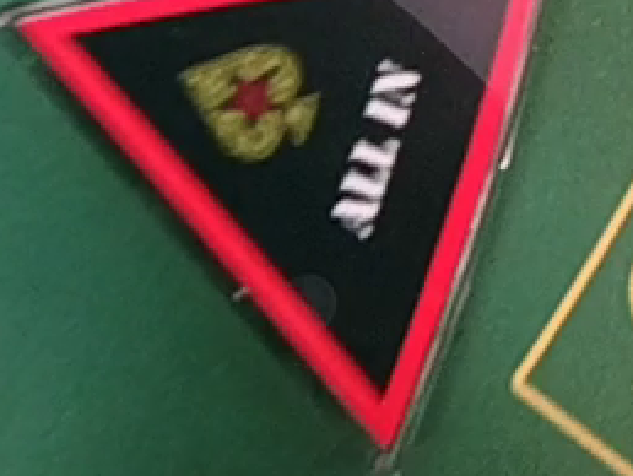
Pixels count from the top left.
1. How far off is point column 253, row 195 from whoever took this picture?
about 8.7 cm
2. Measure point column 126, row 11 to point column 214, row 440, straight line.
about 5.1 cm
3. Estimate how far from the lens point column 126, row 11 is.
about 8.4 cm
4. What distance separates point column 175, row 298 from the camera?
about 9.6 cm
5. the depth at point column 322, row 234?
about 8.9 cm
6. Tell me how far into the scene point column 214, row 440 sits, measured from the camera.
about 9.7 cm
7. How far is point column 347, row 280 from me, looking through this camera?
about 8.9 cm
